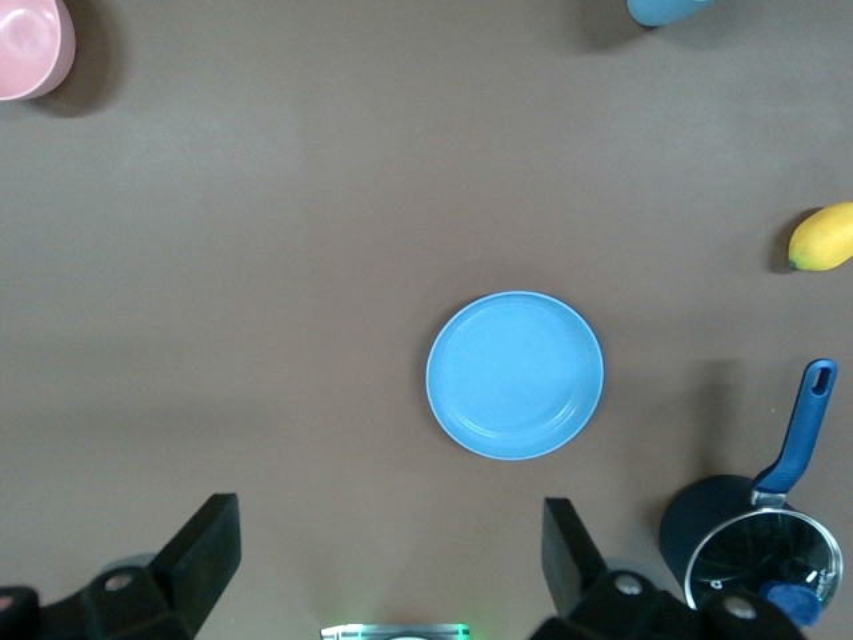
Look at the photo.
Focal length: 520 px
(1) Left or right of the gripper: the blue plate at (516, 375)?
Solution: right
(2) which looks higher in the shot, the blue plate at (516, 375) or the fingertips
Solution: the blue plate at (516, 375)
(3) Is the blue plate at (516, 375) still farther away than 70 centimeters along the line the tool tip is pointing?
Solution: no
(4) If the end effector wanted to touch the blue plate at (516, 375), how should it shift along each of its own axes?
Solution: 11.4 centimeters to the right, then 5.1 centimeters down, then 42.6 centimeters forward
